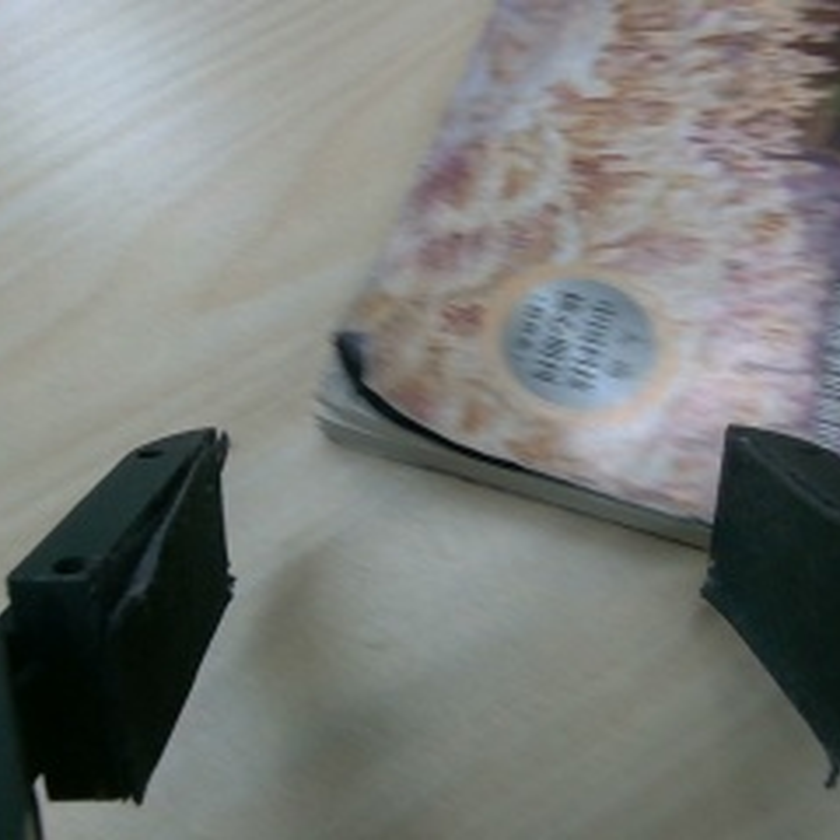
**How wide is the round silver sticker at (579, 334), so I know how far to open the claw?**
About 2.3 cm

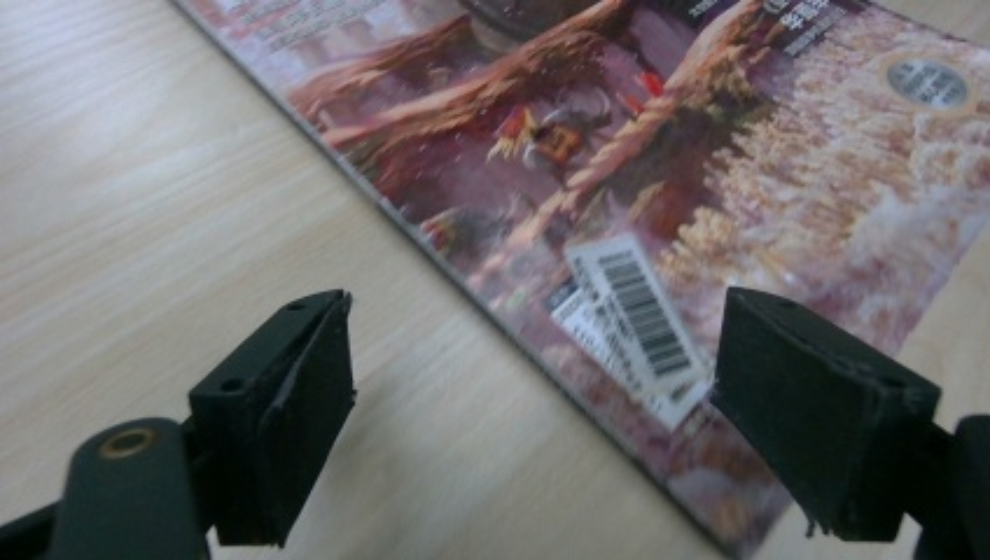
**How wide is the white barcode sticker at (631, 332), so I know how far to open the claw?**
About 2.3 cm

